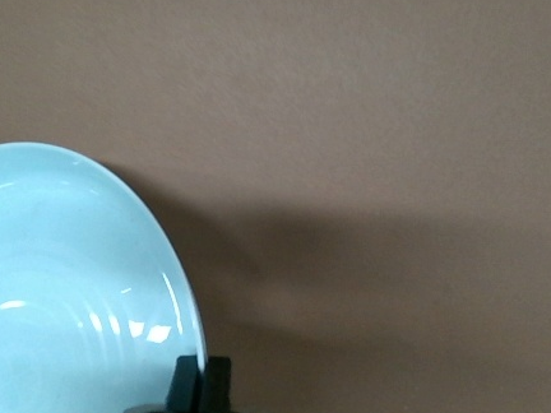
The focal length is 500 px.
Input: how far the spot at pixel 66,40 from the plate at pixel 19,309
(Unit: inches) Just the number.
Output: 4.7
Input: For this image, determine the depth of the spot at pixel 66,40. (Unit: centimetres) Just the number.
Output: 21.3
